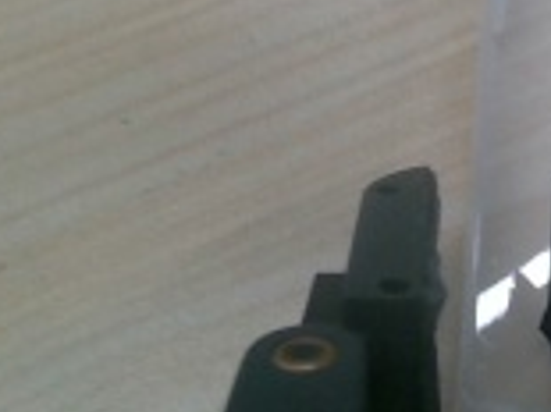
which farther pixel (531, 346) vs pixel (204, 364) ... pixel (204, 364)
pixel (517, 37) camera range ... 136 mm
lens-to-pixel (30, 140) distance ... 137 mm
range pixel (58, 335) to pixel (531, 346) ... 68 mm
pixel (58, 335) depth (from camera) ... 121 mm
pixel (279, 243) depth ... 123 mm
